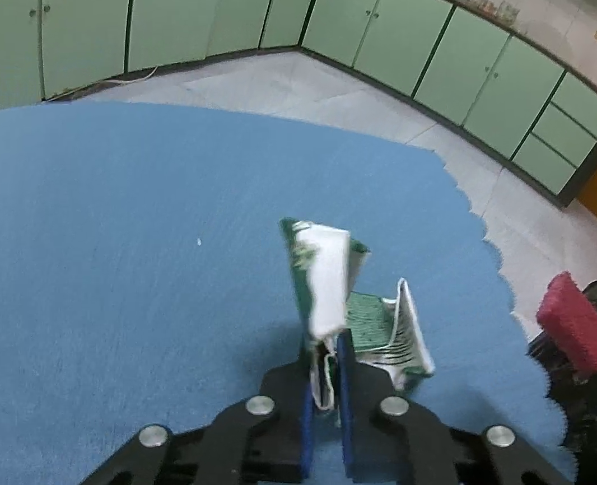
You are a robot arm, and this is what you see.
Looking through the camera, pixel x=481, y=94 is about 169.3 centimetres away.
Measured from the camera, pixel x=157, y=145 is 26.2 centimetres away.
From where the picture was taken, pixel x=260, y=296 is about 18.9 centimetres away.
